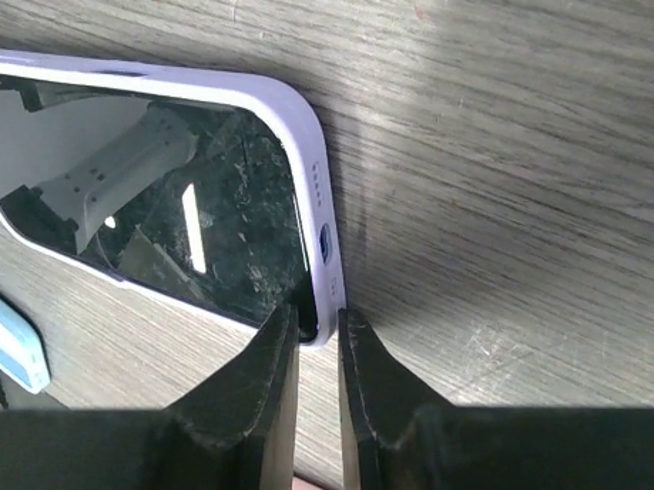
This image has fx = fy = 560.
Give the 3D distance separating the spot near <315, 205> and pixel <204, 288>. Around 2.3 inches, point to point.
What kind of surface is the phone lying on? It is lying on a greyish surface with a wood-grain pattern.
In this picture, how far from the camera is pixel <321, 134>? Estimated at 4.6 inches.
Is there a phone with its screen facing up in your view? Yes, there is.
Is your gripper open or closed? It is slightly open, with a narrow gap between the fingertips.
